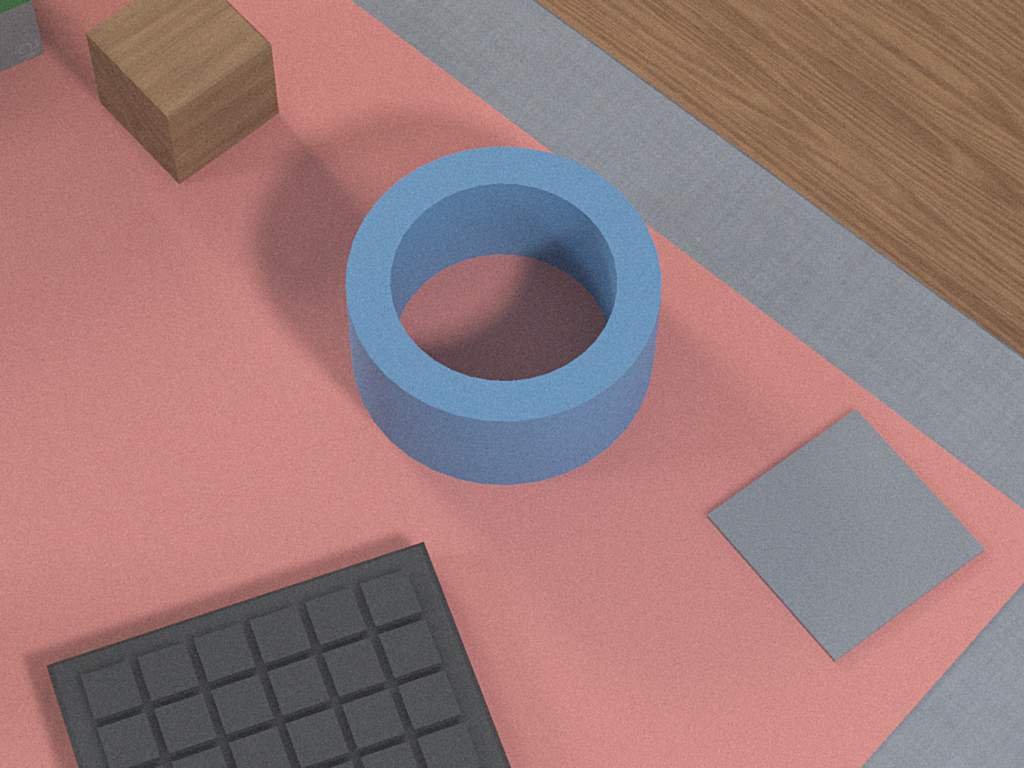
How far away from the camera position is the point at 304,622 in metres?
0.939

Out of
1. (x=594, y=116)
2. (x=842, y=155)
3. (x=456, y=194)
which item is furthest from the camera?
(x=842, y=155)

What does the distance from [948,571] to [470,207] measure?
0.670ft

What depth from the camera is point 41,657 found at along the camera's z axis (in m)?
0.948

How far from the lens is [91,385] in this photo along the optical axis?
99.5cm

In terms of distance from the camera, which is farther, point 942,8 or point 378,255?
point 942,8

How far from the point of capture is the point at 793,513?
0.972 meters

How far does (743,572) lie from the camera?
965 mm

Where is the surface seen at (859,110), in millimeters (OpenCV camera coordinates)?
(248, -195, 2048)

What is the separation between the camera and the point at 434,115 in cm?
104.8

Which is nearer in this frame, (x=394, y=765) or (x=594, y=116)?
(x=394, y=765)

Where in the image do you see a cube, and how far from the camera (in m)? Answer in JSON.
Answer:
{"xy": [184, 78], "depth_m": 0.999}

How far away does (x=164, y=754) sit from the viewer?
918mm

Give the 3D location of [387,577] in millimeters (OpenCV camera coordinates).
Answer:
(-41, 64, 944)

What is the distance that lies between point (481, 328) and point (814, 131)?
42.09 inches

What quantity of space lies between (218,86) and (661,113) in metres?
0.164

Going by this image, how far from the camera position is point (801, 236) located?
1026 mm
